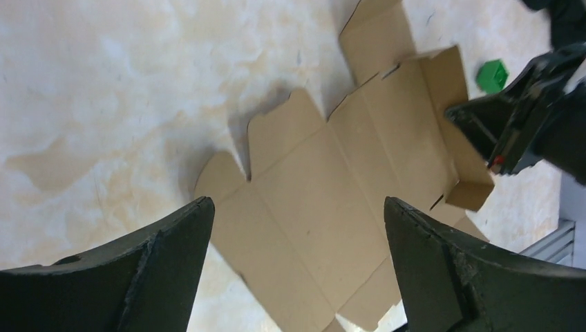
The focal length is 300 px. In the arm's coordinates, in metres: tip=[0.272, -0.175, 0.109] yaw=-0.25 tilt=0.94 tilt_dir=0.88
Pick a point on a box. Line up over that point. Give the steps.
Box: at (300, 238)
Going straight down, the gripper lands at: (234, 185)
Error right in the picture ≈ 0.063 m
Error up in the picture ≈ -0.051 m
Picture right, in the arm's axes = (cos(yaw), sin(yaw)) = (cos(-0.25), sin(-0.25)) = (0.969, -0.247)
Picture up, in the arm's axes = (-sin(yaw), cos(yaw)) = (0.247, 0.969)
Move = error right · picture right + error up · picture up = 0.063 · (0.969, -0.247) + (-0.051) · (0.247, 0.969) = (0.048, -0.065) m
Target = tip + move = (0.272, -0.175) + (0.048, -0.065) = (0.320, -0.240) m
Length of the move = √(0.048² + (-0.065)²) = 0.081 m
Lined up before moving (within 0.02 m)? 0.081 ≥ 0.02, so no
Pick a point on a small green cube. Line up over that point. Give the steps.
Small green cube: at (491, 77)
Going straight down, the gripper lands at: (234, 185)
Error right in the picture ≈ 0.332 m
Error up in the picture ≈ 0.123 m
Picture right, in the arm's axes = (cos(yaw), sin(yaw)) = (cos(-0.25), sin(-0.25)) = (0.969, -0.247)
Picture up, in the arm's axes = (-sin(yaw), cos(yaw)) = (0.247, 0.969)
Move = error right · picture right + error up · picture up = 0.332 · (0.969, -0.247) + 0.123 · (0.247, 0.969) = (0.352, 0.037) m
Target = tip + move = (0.272, -0.175) + (0.352, 0.037) = (0.624, -0.138) m
Length of the move = √(0.352² + 0.037²) = 0.354 m
Lined up before moving (within 0.02 m)? 0.354 ≥ 0.02, so no
